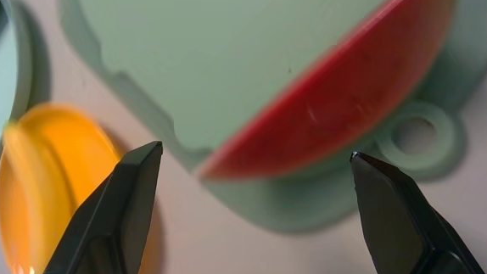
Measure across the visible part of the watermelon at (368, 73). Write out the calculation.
Actual size ≈ 10.9 cm
Edge pixels: (246, 179), (454, 0)
Size in the image = √((454 - 246)² + (179 - 0)²) = 274 px
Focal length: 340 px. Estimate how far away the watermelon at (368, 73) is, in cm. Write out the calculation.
Distance from the camera = focal length · actual size / size in the image = 340 · 10.9 / 274 = 13.5 cm
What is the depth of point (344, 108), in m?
0.14
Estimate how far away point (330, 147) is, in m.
0.16
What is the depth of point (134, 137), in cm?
28.2
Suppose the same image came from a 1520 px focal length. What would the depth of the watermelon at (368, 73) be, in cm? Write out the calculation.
Distance from the camera = focal length · actual size / size in the image = 1520 · 10.9 / 274 = 60.5 cm
